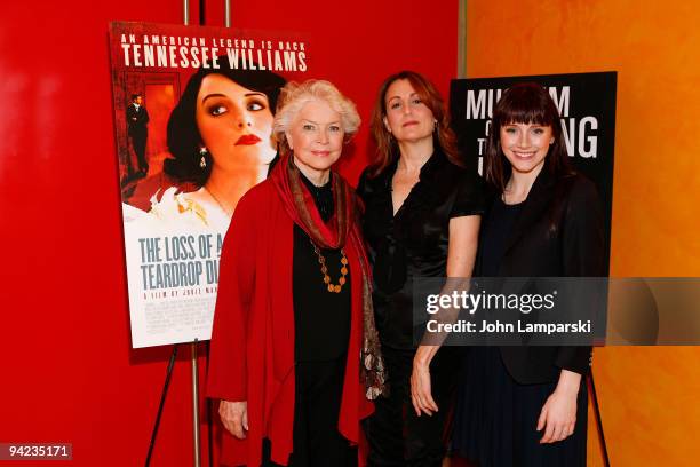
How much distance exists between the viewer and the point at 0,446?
9.26 feet

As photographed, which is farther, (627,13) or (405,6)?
(405,6)

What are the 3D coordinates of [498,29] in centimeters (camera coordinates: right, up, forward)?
(77, 106, 330)

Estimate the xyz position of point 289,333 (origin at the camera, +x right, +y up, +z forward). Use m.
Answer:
(-0.19, -0.32, 2.05)

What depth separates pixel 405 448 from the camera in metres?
2.31

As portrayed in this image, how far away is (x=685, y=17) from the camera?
2.26 metres

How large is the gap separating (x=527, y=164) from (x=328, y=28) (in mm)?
1598

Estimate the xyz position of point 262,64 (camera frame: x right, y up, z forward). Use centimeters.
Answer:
(-34, 66, 248)

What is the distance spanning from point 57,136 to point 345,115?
1.40m

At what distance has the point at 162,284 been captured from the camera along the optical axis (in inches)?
94.3

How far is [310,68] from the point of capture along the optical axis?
2.60 m

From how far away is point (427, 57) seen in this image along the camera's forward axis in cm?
347

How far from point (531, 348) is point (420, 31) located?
2021mm

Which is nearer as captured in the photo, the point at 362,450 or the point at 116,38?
the point at 116,38

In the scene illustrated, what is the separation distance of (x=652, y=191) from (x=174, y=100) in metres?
1.85

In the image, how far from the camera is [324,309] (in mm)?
2109

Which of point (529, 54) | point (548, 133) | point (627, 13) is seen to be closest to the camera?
point (548, 133)

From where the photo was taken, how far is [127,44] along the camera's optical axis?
2256mm

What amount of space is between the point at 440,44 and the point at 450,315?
6.08 feet

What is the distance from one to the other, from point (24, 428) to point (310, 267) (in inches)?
67.1

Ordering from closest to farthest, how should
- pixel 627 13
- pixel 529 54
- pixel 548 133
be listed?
1. pixel 548 133
2. pixel 627 13
3. pixel 529 54

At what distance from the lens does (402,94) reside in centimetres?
225

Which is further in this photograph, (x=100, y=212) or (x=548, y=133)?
(x=100, y=212)
